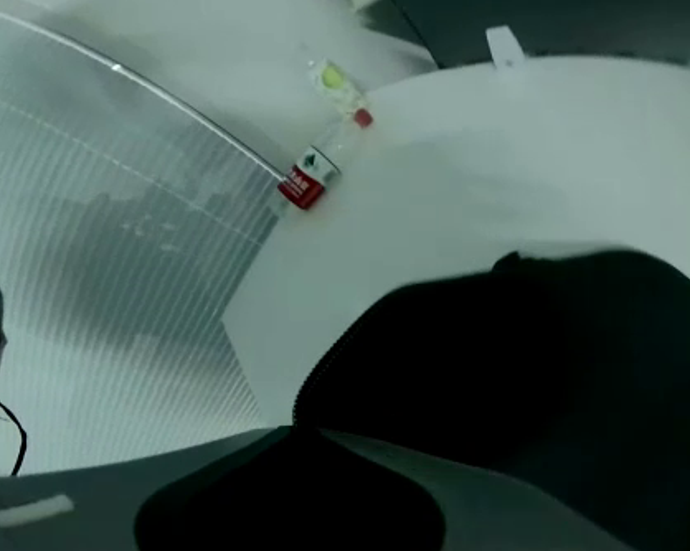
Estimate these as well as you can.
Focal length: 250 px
**Question:** Where in the image do you see the red-labelled bottle, and how far from the camera (in mm)? If it isn't there, say "skip".
**Answer:** 306,182, 389 mm

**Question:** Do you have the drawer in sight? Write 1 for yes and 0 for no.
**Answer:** 0

**Question:** whether the surface at 459,182 is farther from the viewer than the surface at 284,330
Write 1 for yes and 0 for no.
**Answer:** 0

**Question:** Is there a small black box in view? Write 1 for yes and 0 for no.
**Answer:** 0

